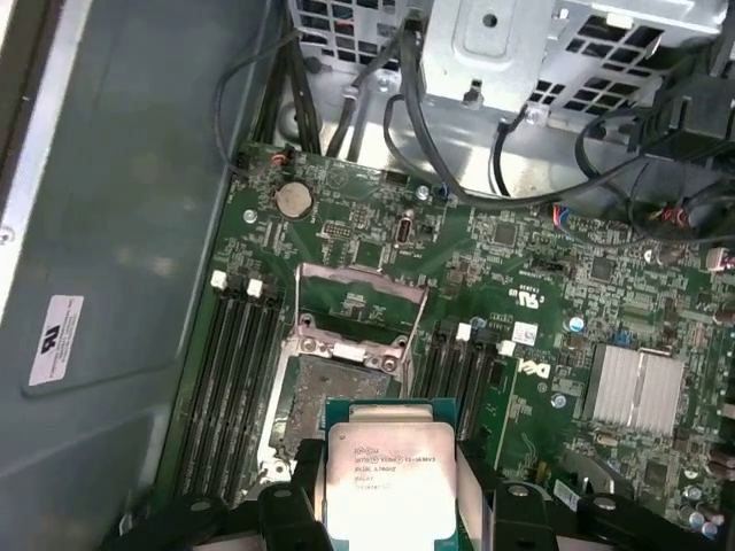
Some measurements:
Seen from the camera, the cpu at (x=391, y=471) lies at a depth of 15.2 cm.
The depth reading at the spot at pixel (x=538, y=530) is 9.2 cm.
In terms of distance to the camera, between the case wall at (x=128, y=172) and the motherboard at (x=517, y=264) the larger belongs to the motherboard.
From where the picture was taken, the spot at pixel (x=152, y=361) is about 22.5 cm away.
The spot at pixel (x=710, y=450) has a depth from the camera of 25.1 cm.
